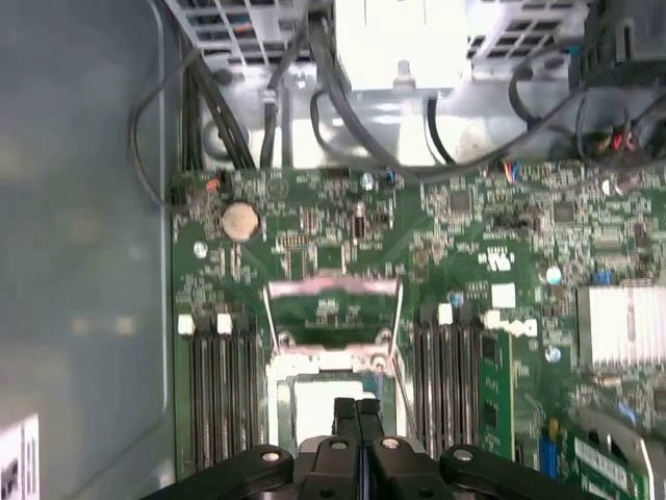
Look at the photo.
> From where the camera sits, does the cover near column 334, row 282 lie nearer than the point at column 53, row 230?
no
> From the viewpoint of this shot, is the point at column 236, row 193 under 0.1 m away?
no
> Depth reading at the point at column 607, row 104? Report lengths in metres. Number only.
0.234
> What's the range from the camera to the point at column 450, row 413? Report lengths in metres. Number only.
0.224
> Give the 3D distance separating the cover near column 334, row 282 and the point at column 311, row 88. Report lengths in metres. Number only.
0.117
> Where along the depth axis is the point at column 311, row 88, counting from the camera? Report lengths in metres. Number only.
0.246
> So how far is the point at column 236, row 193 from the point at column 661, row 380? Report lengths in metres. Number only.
0.258
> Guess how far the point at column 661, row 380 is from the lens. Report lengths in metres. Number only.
0.226
